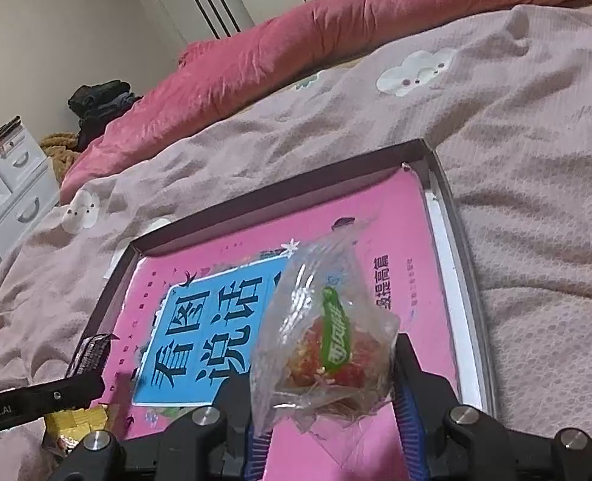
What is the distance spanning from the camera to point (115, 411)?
22.6 cm

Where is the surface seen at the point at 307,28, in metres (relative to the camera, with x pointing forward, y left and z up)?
(0.594, -0.011, 0.383)

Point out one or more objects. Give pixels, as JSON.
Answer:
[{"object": "clear packet", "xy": [326, 340]}]

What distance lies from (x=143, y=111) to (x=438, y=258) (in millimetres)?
809

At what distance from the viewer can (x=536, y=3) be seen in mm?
460

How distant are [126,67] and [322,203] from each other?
2.84 metres

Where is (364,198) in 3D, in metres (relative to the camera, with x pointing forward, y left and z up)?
(0.271, -0.050, 0.031)

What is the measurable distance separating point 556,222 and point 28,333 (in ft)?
1.84

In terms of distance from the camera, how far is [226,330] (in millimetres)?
245

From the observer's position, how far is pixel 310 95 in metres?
0.45

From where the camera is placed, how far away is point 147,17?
2.67 metres

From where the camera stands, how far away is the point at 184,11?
2.76 metres

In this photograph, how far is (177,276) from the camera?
1.063ft

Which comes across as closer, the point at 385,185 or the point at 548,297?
the point at 548,297

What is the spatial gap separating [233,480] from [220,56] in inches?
33.80

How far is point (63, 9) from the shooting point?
6.108 feet

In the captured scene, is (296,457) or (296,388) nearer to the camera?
(296,388)

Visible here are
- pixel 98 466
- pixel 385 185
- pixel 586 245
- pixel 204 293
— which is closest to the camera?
pixel 98 466
